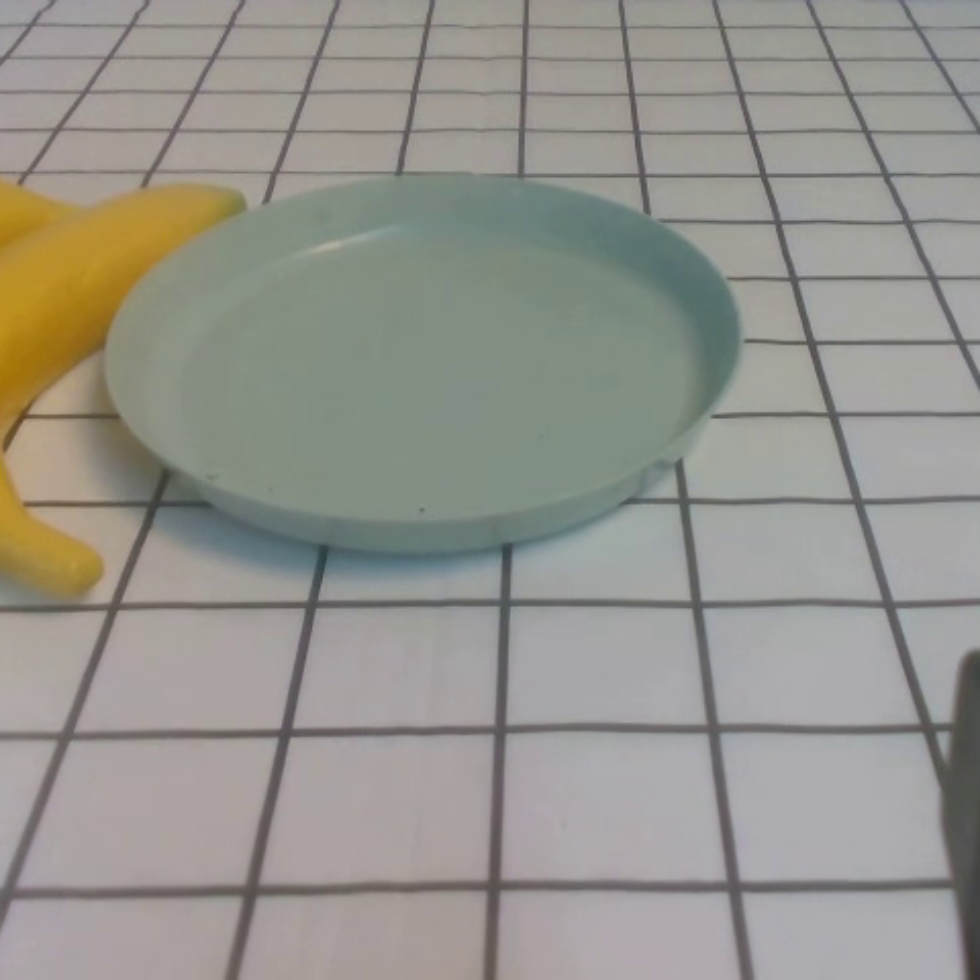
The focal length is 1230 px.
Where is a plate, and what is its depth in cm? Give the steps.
Pixel: (397, 362)
Edge pixels: (106, 373), (737, 356)
Apparent size = √((737 − 106)² + (373 − 356)²) = 631 px
Physical size ≈ 18.5 cm
Distance from the camera = focal length × physical size ÷ apparent size = 1230 × 18.5 ÷ 631 = 36.1 cm
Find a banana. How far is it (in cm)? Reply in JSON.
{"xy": [35, 305], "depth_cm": 36.6}
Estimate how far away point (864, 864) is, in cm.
25.6
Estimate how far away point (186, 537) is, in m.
0.330
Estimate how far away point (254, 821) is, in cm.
26.2
